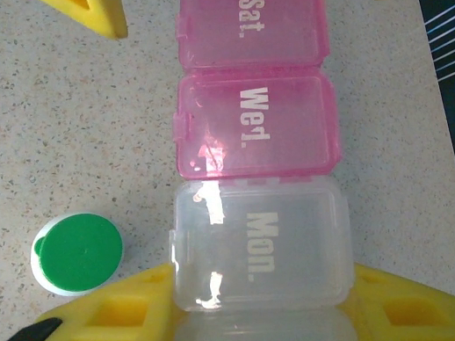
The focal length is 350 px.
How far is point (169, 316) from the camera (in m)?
0.065
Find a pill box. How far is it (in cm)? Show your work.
Location: (260, 244)
Edge pixels: (171, 247), (350, 241)
Size in pixels = √((350 − 171)² + (247 − 241)²) = 179 px
Actual size ≈ 4.0 cm
Distance = focal length × actual size / size in pixels = 350 × 4.0 / 179 = 7.8 cm
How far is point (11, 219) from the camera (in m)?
0.254
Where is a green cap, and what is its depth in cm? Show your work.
Location: (76, 254)
Edge pixels: (77, 214), (77, 293)
Size in pixels = 293 − 214 = 79 px
Actual size ≈ 4.1 cm
Distance = focal length × actual size / size in pixels = 350 × 4.1 / 79 = 18.2 cm
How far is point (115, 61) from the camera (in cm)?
32.3
